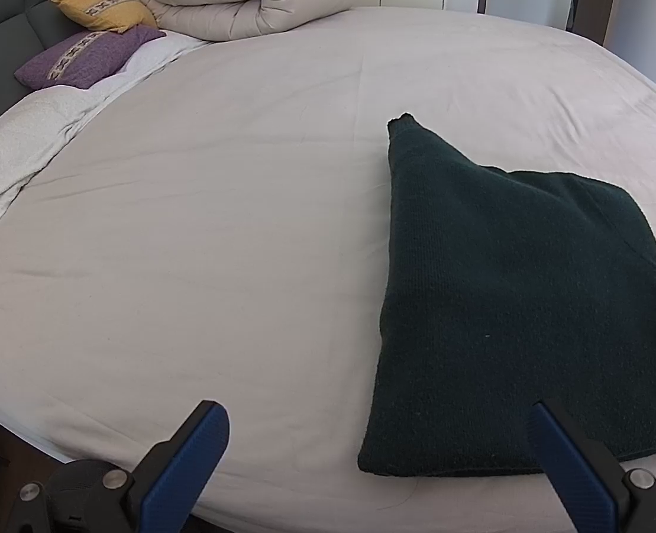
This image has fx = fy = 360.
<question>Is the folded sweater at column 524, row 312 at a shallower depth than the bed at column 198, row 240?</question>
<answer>yes</answer>
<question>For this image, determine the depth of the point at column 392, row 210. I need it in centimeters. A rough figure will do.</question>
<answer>Close to 25 cm.</answer>
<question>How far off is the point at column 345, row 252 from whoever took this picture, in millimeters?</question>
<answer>Depth: 277 mm.</answer>
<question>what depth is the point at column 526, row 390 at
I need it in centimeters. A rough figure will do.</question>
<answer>16 cm or so.</answer>
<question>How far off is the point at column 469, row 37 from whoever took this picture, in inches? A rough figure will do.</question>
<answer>Its depth is about 31 in.</answer>
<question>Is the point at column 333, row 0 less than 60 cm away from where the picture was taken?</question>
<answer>no</answer>
